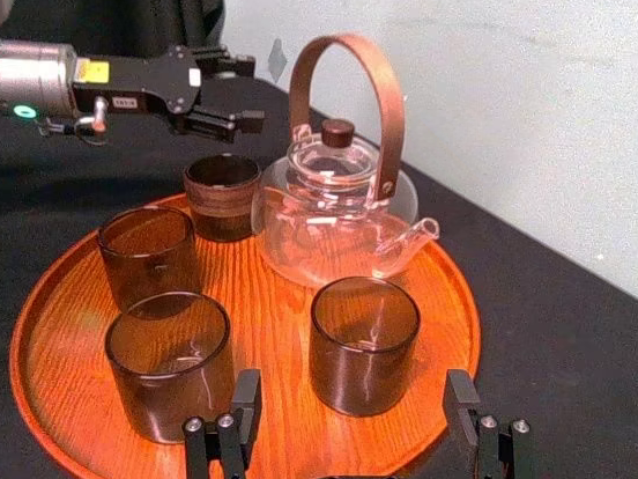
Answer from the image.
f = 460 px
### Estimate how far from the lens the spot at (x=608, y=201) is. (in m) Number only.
0.389

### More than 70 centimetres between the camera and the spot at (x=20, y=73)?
no

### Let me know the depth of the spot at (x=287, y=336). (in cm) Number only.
33.2

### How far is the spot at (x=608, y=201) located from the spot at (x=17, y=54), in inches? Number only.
19.5

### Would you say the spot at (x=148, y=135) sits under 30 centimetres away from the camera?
no

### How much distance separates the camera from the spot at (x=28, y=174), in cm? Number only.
52.6

